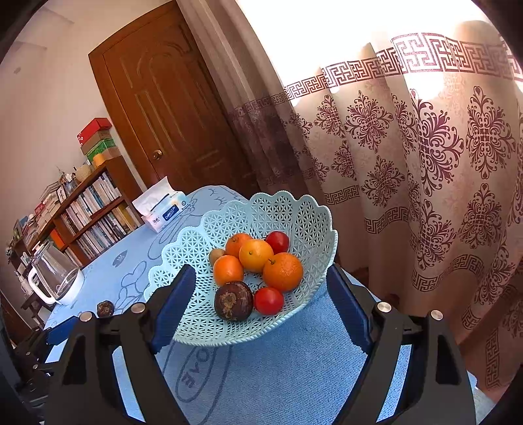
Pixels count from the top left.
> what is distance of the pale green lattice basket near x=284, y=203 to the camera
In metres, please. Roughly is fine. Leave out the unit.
0.26
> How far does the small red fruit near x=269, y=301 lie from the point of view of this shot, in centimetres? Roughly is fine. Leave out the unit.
17
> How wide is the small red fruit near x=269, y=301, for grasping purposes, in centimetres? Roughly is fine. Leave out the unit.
3
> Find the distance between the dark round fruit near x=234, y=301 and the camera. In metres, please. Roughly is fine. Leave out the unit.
0.18
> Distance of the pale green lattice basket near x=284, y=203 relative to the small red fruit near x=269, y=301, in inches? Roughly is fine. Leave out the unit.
5
